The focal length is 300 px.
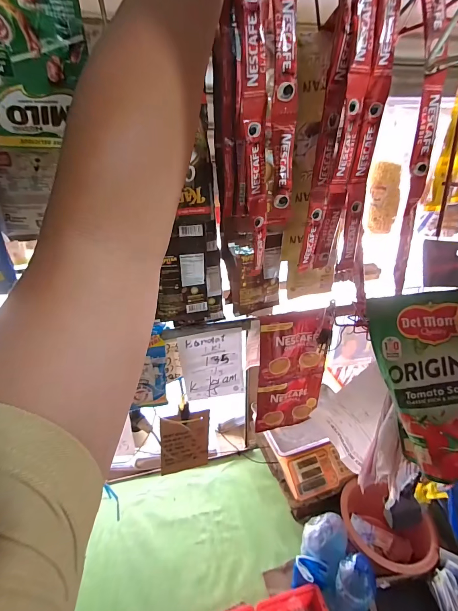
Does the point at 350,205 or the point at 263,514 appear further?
the point at 263,514

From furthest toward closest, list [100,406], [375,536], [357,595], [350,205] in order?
[375,536], [357,595], [350,205], [100,406]

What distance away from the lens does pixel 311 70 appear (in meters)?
0.339

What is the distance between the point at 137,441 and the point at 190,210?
0.698 m

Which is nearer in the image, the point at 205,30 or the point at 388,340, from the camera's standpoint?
the point at 205,30

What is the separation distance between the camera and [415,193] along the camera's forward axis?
0.301 m

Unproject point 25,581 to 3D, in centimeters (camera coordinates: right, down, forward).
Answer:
(-7.7, 10.4, 11.1)

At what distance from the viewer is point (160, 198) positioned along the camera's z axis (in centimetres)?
17.3

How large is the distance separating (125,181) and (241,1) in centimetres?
20.3

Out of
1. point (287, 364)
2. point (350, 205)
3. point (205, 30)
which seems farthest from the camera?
point (287, 364)

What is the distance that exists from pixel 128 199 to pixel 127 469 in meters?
1.382

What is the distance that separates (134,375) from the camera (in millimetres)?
165

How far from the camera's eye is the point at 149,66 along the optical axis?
0.534 ft

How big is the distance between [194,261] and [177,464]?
69.5 centimetres

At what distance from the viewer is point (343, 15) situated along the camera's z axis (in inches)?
10.29

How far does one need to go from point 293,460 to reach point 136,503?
0.627 m

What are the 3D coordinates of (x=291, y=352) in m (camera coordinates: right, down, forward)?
(0.112, 0.085, 0.532)

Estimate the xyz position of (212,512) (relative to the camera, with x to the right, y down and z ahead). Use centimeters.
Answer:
(-5.9, 75.2, 107.4)

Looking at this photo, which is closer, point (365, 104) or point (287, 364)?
point (365, 104)

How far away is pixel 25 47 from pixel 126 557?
4.125 feet

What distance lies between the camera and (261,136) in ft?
0.970

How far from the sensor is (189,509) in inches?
43.10

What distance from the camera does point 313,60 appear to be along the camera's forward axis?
33.7cm
